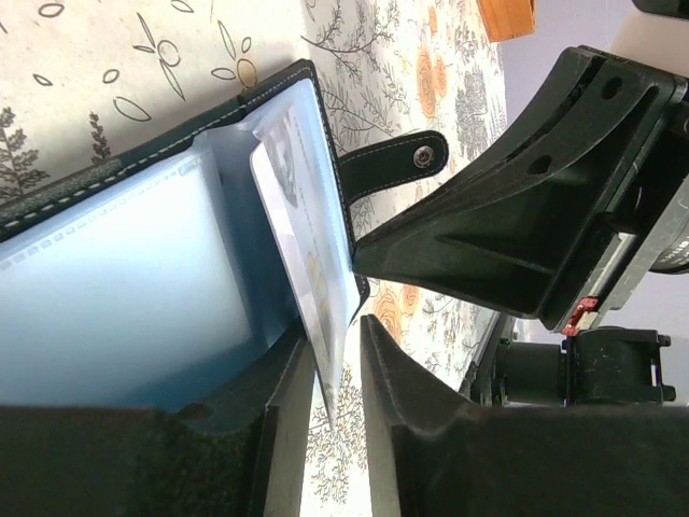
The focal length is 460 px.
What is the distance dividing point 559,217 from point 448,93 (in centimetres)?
21.7

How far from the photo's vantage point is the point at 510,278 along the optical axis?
7.69 inches

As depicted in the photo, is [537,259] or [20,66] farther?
[537,259]

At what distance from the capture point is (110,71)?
10.3 cm

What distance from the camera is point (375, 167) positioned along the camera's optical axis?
189 millimetres

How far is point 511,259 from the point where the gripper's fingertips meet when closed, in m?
0.079

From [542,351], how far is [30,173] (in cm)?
46.2

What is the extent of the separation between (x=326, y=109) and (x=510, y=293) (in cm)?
10.9

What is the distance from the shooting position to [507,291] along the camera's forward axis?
19.6 centimetres

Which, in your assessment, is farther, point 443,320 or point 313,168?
point 443,320

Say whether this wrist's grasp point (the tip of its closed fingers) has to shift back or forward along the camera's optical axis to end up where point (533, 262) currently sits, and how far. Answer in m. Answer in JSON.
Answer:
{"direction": "forward", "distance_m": 0.034}

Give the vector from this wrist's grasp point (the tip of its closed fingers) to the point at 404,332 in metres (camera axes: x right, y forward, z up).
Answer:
(0.036, 0.116, -0.022)

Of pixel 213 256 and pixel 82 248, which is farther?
pixel 213 256

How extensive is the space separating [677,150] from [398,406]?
0.478 feet

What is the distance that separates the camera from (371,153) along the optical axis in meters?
0.186

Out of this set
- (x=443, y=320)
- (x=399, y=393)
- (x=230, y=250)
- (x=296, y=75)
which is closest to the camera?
(x=399, y=393)

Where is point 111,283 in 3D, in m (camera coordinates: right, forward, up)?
(-0.049, 0.096, -0.005)

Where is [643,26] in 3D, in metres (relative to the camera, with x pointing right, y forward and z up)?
(0.114, 0.175, 0.089)

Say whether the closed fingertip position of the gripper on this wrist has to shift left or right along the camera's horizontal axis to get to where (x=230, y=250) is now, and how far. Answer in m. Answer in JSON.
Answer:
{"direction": "left", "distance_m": 0.030}

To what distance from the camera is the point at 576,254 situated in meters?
0.176

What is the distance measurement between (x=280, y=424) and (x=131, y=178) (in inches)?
2.63

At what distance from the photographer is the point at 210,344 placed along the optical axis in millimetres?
122

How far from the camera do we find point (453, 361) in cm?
36.1

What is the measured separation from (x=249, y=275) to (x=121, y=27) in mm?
69

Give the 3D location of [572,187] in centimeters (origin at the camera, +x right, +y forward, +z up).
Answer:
(8.5, 17.2, 2.6)

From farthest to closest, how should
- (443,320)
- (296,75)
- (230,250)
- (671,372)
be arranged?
(671,372) → (443,320) → (296,75) → (230,250)

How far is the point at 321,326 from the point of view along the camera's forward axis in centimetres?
14.3
